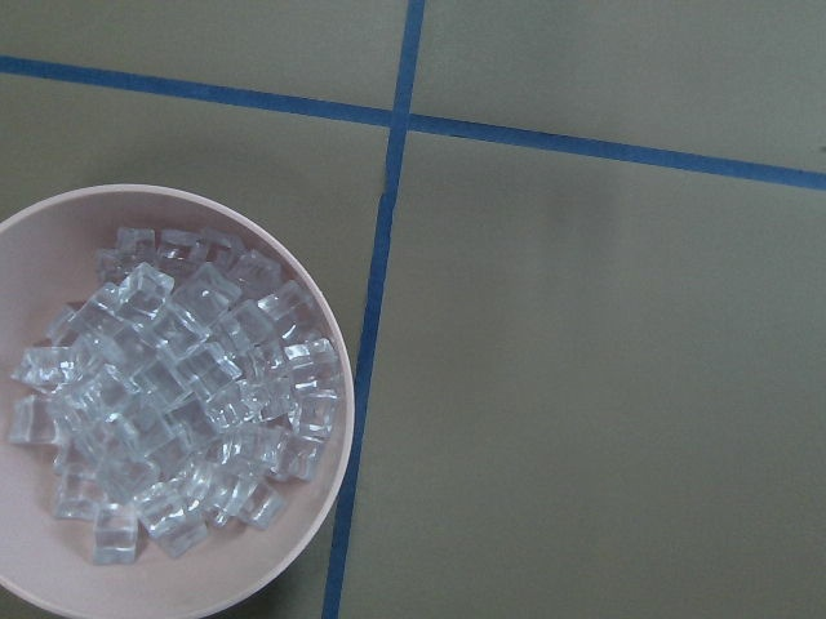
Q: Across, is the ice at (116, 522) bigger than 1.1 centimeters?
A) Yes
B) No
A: A)
